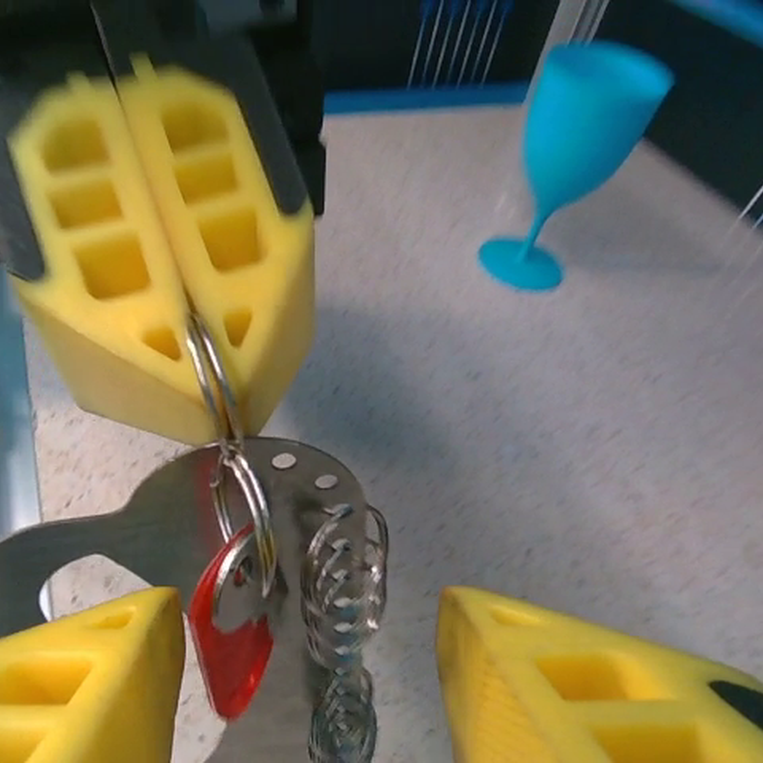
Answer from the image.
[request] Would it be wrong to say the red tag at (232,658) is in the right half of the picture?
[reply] yes
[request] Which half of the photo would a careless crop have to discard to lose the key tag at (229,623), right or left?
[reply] left
